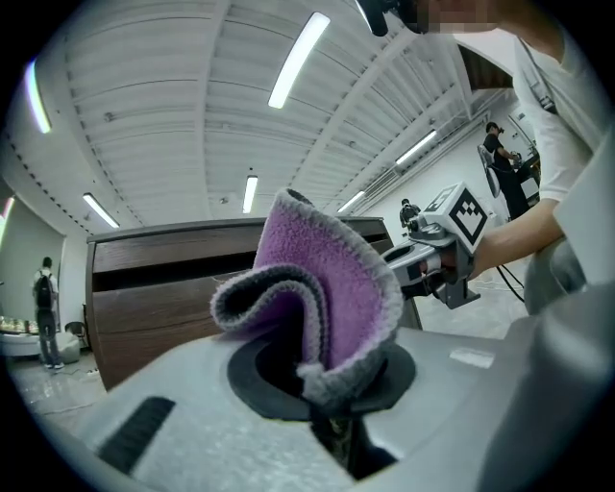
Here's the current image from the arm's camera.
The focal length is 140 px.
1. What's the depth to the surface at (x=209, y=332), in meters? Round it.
0.15 meters
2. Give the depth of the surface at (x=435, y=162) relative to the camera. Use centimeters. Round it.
311 centimeters
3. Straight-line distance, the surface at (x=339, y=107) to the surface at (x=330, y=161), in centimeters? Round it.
129 centimeters
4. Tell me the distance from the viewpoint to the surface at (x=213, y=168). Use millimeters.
2177 millimeters
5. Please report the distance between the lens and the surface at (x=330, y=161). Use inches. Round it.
120 inches
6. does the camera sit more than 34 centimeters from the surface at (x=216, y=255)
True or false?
false
